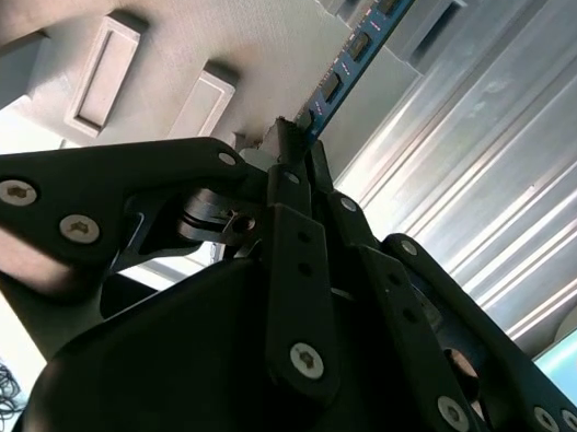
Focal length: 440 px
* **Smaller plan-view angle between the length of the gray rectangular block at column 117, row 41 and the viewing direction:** 37 deg
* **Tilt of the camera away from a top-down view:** 36 deg
